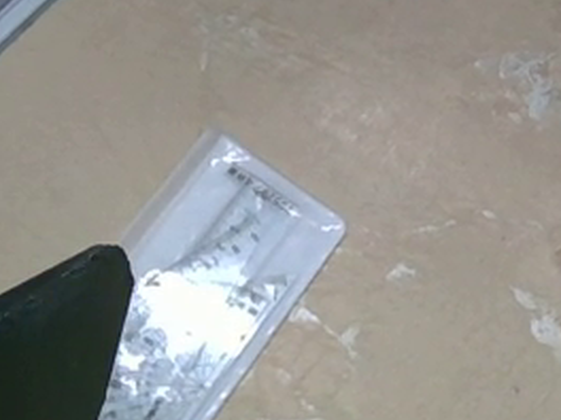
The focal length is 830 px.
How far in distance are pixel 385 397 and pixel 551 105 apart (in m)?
0.167

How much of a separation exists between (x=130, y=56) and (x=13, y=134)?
0.213ft

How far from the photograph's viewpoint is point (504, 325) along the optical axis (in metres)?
0.379

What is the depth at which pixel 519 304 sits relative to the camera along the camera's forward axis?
38.1 cm

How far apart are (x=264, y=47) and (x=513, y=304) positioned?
0.574 ft

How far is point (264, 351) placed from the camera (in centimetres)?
37.8

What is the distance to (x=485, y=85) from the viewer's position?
409mm

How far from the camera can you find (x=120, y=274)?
14.9cm

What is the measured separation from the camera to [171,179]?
15.63 inches

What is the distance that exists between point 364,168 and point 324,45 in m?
0.068

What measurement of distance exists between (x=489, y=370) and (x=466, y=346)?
15 millimetres

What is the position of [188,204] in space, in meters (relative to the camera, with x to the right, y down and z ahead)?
(-0.041, -0.003, 0.393)

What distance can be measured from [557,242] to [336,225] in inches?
4.21

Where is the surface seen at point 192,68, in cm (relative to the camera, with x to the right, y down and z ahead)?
(-4.3, -7.0, 41.3)

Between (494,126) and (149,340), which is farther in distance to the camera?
(494,126)

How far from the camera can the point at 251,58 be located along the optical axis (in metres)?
0.414

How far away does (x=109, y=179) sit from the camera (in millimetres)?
399

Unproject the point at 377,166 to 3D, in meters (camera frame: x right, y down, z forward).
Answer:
(0.047, -0.021, 0.399)

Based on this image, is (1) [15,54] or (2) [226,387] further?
(1) [15,54]

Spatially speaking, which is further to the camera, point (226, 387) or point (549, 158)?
point (549, 158)

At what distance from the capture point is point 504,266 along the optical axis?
1.266ft
